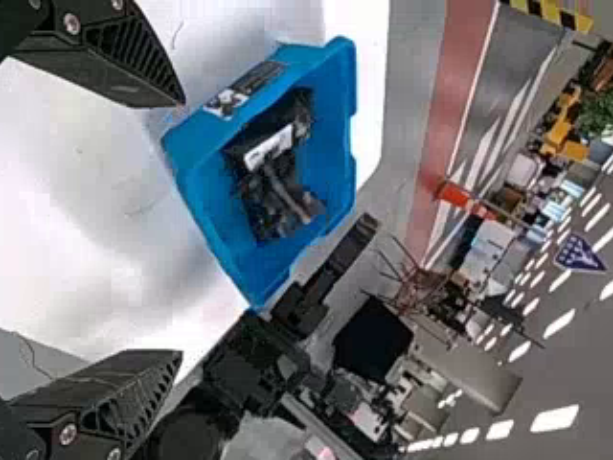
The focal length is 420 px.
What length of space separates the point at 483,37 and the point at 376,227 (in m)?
3.397

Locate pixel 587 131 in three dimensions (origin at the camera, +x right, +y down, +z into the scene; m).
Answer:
(6.127, -2.162, 8.589)

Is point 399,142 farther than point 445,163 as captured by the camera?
No

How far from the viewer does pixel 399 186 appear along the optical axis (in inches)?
143.34

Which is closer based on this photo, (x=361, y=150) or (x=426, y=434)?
(x=361, y=150)

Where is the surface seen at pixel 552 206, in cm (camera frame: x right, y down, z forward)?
(528.2, -51.7, 851.8)

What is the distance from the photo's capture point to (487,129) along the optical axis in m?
5.056

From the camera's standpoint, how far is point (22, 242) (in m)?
0.351

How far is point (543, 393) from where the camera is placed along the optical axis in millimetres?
5276

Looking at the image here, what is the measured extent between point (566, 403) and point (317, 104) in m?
5.459

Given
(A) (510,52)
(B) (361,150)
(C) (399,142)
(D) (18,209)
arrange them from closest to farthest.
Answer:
1. (D) (18,209)
2. (B) (361,150)
3. (C) (399,142)
4. (A) (510,52)

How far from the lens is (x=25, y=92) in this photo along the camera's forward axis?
0.965 ft

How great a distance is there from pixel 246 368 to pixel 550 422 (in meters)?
5.503

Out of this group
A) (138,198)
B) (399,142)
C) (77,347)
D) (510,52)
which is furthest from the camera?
(510,52)

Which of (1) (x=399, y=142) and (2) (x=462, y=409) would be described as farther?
(2) (x=462, y=409)

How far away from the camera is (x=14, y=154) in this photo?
0.310 meters

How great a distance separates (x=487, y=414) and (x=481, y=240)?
10.173 feet

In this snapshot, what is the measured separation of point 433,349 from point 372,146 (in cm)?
671.4

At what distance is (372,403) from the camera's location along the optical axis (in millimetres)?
6140

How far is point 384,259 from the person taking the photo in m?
4.599

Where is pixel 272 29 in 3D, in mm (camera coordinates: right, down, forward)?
(-34, -210, 433)

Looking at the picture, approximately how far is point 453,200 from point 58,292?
484.7cm

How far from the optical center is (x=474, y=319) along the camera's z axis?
7858 millimetres
